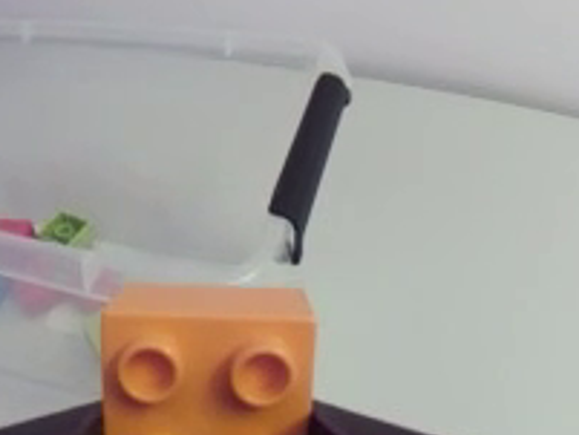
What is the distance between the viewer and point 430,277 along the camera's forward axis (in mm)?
469

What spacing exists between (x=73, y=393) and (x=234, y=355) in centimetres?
34.6

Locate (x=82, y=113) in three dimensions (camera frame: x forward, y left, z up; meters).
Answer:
(0.442, 0.145, 0.074)

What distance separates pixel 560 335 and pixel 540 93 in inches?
11.25

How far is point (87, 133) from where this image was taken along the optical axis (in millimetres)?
454

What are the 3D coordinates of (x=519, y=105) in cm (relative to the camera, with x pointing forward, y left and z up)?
(63.4, -23.6, 11.5)

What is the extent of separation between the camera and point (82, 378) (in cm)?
39.8

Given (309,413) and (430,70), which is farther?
(430,70)

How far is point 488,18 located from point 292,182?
398 millimetres

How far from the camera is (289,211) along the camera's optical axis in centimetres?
26.3

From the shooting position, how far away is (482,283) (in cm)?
46.4

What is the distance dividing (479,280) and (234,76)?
0.228 m

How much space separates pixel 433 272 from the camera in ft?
1.551

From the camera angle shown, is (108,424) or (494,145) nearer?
(108,424)

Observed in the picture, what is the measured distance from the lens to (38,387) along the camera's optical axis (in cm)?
40.2

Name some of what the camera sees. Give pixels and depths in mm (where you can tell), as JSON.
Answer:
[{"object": "orange duplo brick", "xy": [214, 390], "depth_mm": 92}, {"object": "clear container", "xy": [99, 36]}]

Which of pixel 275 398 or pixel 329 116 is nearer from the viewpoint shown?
pixel 275 398

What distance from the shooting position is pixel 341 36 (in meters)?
0.634
